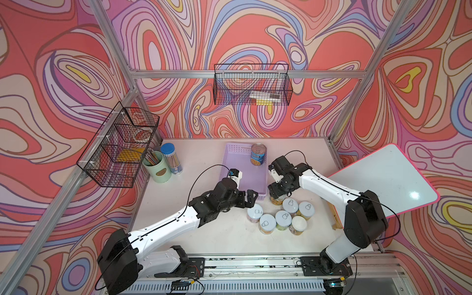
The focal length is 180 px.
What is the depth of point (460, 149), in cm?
54.8
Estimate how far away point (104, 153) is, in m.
0.709
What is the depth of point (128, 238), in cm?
43.0
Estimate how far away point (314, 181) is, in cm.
57.4
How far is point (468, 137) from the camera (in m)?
0.528
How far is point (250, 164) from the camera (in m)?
1.095
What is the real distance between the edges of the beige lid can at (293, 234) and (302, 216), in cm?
8.9
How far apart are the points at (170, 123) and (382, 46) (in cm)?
117.4
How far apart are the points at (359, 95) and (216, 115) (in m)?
0.816
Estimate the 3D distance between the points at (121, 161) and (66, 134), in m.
0.214
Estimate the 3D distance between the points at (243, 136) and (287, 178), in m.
0.656
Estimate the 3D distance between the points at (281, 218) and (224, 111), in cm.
68.3
